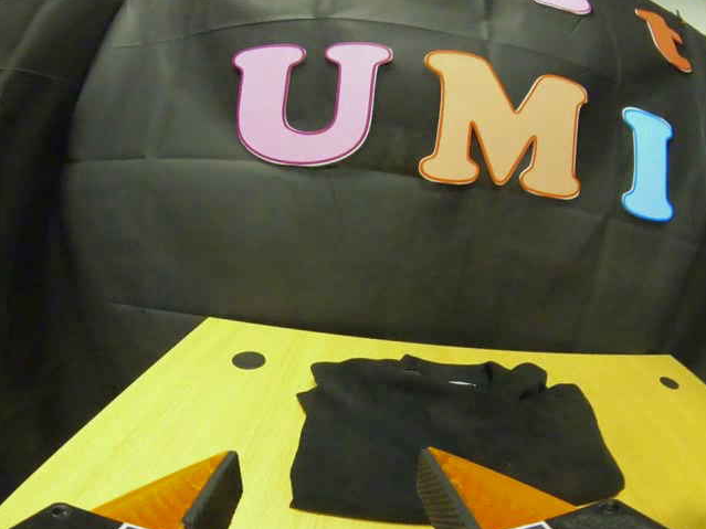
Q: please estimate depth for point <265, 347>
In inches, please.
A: 21.1
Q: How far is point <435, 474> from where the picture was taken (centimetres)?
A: 10.7
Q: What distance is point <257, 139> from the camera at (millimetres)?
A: 606
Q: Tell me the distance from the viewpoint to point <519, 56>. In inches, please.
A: 20.8
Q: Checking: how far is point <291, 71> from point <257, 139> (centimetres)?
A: 17.4
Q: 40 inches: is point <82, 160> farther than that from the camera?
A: No
